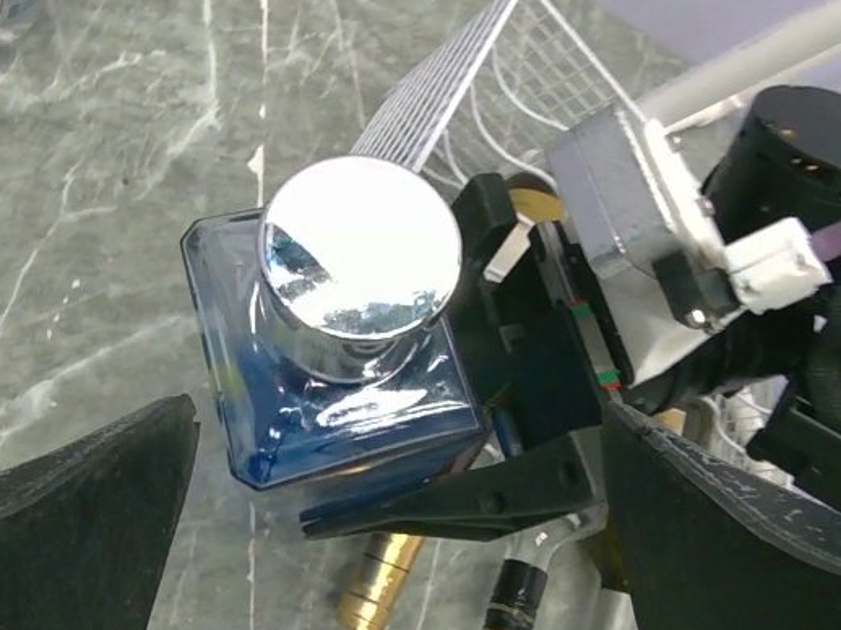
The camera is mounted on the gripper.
[INFO] the round silver cap at (x=357, y=224) breadth: 3.3 centimetres
[INFO] lens-to-round silver cap at (x=357, y=224) distance: 11.9 centimetres
[INFO] distance from the racked blue bottle at (x=323, y=273) to the gold cap at (x=385, y=582): 30.7 centimetres
